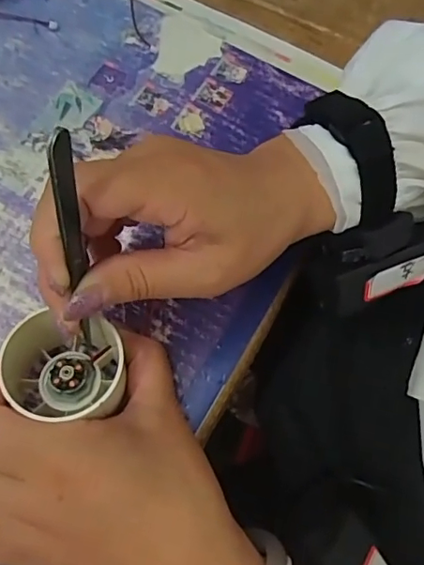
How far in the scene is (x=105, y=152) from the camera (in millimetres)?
315

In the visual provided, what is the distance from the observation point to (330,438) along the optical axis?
305 millimetres

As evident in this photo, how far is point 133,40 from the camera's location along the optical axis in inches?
13.43

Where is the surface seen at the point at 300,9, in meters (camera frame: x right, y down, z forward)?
(0.061, -0.189, 0.355)

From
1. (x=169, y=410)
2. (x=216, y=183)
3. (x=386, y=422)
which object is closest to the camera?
(x=216, y=183)

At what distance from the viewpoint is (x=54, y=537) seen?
0.208m

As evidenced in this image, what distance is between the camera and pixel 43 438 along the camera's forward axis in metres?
0.208

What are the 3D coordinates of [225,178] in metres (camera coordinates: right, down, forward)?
(0.005, -0.041, 0.206)

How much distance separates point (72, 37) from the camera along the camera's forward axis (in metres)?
0.339

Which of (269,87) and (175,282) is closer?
(175,282)

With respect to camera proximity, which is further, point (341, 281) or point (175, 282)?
point (341, 281)

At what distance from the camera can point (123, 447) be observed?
0.212m

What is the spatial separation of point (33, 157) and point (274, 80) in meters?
0.159

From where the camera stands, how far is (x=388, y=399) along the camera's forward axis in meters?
0.303

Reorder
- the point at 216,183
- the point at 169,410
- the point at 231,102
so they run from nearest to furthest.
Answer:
1. the point at 216,183
2. the point at 169,410
3. the point at 231,102

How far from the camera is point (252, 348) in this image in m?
0.284

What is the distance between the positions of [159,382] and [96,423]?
37 mm

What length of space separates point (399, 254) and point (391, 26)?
127 millimetres

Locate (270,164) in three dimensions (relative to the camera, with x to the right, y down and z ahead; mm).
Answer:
(27, -55, 241)

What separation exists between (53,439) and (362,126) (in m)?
0.197

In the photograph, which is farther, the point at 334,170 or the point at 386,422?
the point at 386,422

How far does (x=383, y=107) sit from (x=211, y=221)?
0.399 ft
